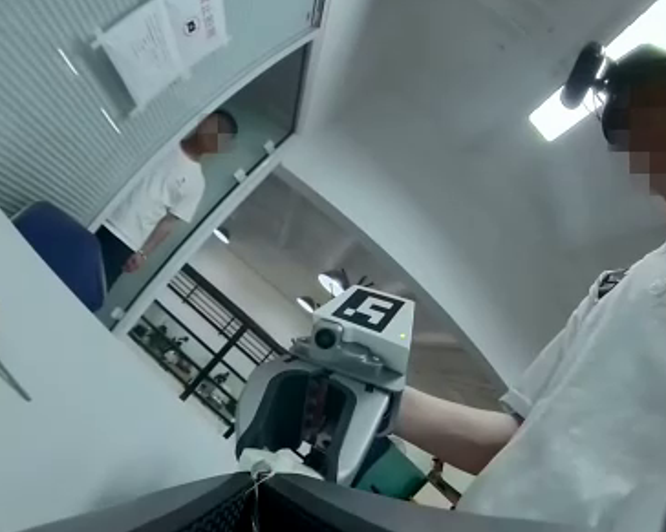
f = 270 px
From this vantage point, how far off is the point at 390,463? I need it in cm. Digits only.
196.2
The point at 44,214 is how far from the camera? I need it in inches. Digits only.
21.8
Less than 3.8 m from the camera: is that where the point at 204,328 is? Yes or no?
Yes
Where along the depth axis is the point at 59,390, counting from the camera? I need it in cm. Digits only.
17.7
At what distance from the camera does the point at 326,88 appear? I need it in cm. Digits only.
205.0
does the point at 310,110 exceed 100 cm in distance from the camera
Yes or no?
Yes
